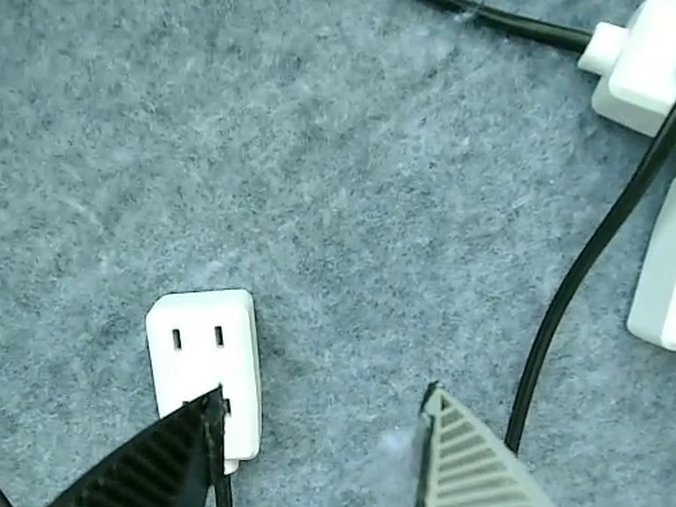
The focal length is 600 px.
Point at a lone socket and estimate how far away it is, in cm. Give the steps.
Pixel: (205, 362)
Endpoints: (154, 388), (260, 377)
Apparent size = √((260 - 154)² + (388 - 377)²) = 107 px
Real size ≈ 3.1 cm
Depth = focal length × real size / apparent size = 600 × 3.1 / 107 = 17.4 cm
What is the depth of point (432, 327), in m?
0.188
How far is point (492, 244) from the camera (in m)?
0.181
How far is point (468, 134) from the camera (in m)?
0.172
